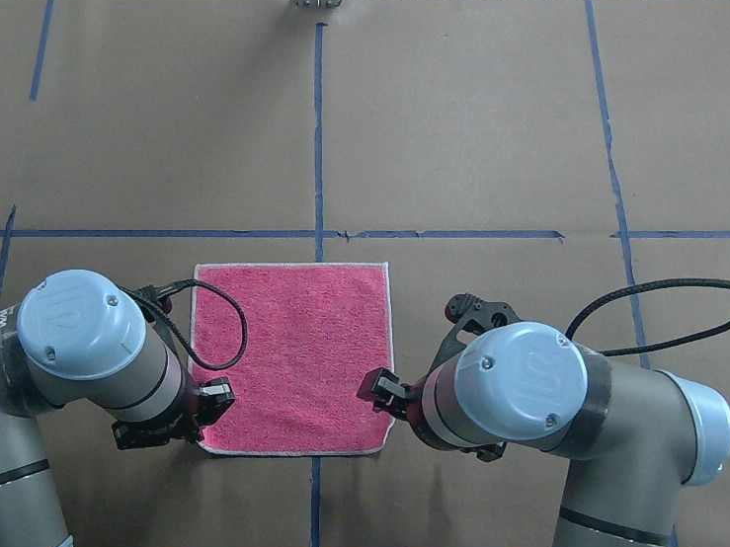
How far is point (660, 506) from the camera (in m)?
0.464
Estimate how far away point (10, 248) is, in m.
0.888
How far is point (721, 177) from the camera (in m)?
0.934
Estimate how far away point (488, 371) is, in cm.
44.5
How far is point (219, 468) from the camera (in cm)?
79.1
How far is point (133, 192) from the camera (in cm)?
92.0
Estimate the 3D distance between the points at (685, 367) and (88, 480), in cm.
71.6
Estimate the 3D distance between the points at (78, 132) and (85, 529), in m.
0.525
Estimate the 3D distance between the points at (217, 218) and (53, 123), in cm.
27.3
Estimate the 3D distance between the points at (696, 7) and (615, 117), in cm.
24.3
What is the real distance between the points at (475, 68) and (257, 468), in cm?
63.5
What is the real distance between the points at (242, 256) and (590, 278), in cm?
44.6
